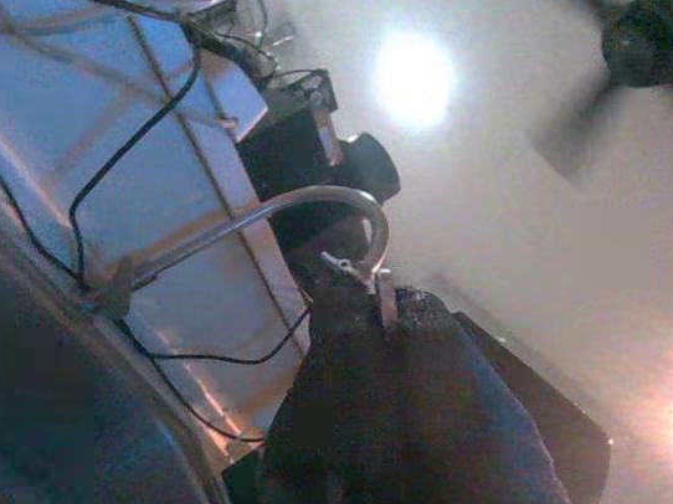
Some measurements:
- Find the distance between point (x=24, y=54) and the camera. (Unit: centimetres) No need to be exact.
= 43
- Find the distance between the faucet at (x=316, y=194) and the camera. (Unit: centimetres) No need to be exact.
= 56
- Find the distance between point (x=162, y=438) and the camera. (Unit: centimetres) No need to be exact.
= 57
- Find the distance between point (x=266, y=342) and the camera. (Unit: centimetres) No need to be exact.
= 73
